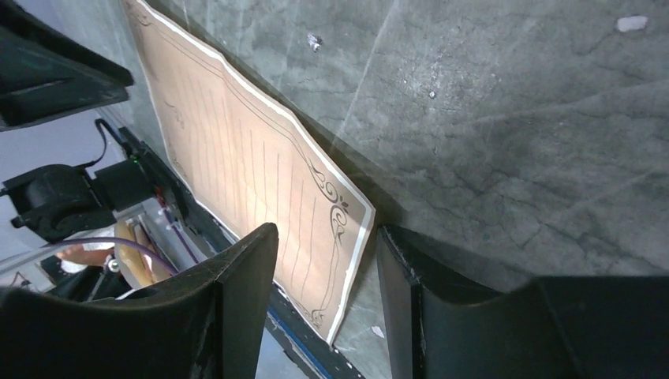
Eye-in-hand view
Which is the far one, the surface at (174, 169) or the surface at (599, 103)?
The surface at (174, 169)
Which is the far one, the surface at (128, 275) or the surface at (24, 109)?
The surface at (128, 275)
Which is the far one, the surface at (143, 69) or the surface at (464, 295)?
The surface at (143, 69)
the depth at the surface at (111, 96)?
26.8 cm
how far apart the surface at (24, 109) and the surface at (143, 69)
9.4 cm
